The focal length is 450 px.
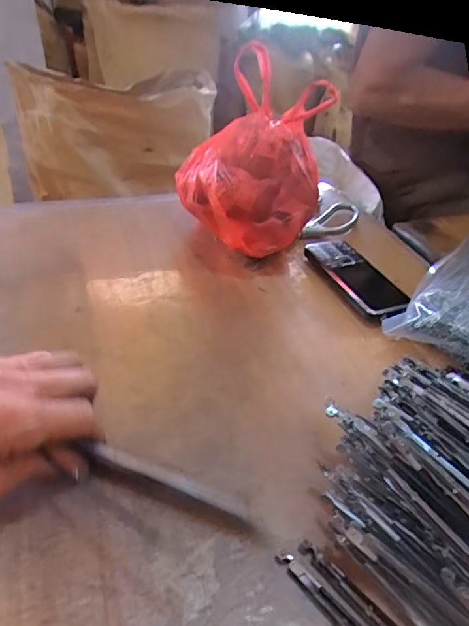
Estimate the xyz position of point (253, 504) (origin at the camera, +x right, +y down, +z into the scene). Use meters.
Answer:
(0.011, 0.116, 0.276)

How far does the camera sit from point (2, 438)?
0.227 meters

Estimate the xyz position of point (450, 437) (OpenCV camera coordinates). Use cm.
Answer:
(12.4, 7.1, 26.1)

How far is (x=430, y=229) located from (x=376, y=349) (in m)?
0.246

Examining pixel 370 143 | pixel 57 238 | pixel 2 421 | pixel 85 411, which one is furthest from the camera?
pixel 370 143

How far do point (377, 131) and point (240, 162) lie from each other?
441 millimetres

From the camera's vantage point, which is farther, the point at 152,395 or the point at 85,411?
the point at 152,395

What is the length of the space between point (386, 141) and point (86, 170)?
1.876 feet

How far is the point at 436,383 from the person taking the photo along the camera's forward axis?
0.299 meters

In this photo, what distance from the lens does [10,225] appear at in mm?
497

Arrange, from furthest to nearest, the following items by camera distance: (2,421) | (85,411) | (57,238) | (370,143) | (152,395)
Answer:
1. (370,143)
2. (57,238)
3. (152,395)
4. (85,411)
5. (2,421)

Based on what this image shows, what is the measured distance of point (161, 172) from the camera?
3.068 feet

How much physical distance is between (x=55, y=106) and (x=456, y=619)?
911mm

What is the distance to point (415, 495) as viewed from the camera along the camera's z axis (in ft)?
0.802

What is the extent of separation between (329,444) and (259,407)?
0.056 m

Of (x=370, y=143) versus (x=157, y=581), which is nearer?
(x=157, y=581)

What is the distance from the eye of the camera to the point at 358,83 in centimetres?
75.2

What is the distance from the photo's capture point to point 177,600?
23.4 cm

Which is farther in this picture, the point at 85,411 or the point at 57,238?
the point at 57,238

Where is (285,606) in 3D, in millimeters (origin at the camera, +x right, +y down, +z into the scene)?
(26, 151, 235)

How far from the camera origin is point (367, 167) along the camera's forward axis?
0.821 m

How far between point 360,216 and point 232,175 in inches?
8.66

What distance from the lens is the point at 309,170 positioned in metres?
0.452
